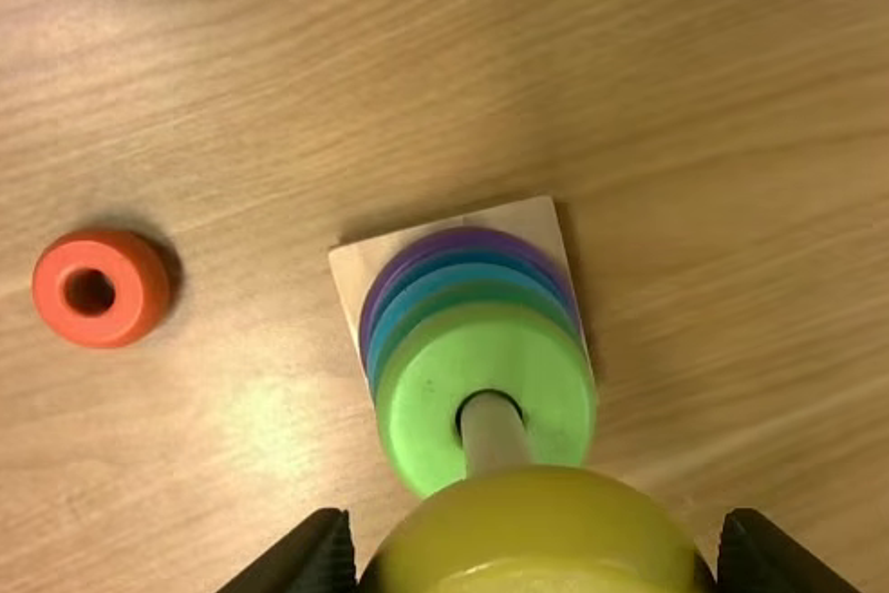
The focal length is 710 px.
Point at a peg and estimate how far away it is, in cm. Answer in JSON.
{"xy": [497, 440], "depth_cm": 14.2}
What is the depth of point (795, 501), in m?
0.316
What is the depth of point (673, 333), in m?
0.294
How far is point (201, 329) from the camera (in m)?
0.271
